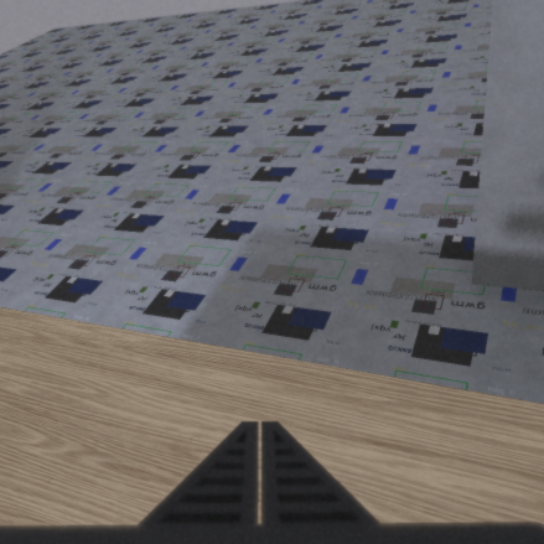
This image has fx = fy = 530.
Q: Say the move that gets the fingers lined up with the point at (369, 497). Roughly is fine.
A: right: 5 cm and down: 10 cm
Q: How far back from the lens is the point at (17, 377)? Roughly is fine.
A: 38 cm
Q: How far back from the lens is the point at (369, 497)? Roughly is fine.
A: 27 cm
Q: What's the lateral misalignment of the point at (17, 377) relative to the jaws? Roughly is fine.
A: left: 18 cm
